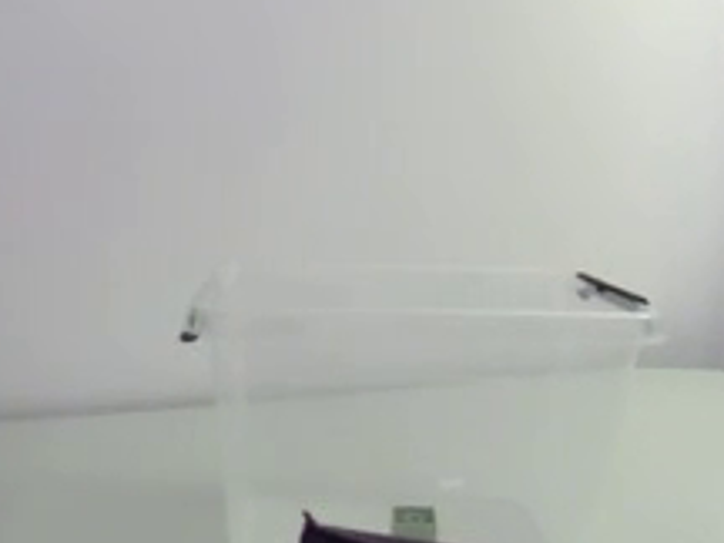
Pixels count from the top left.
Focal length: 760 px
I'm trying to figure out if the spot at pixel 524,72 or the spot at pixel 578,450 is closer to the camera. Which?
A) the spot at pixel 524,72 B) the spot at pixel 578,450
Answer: B
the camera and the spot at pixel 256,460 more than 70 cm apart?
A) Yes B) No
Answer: B
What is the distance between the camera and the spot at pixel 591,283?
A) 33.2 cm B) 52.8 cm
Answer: B
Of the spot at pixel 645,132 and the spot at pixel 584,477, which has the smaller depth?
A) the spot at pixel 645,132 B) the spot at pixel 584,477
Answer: B
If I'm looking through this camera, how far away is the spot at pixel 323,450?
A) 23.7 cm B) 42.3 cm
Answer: B
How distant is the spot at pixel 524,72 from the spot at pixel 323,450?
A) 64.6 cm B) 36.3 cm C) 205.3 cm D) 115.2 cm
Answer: A
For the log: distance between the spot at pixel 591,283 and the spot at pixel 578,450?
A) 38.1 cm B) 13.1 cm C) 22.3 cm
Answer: B
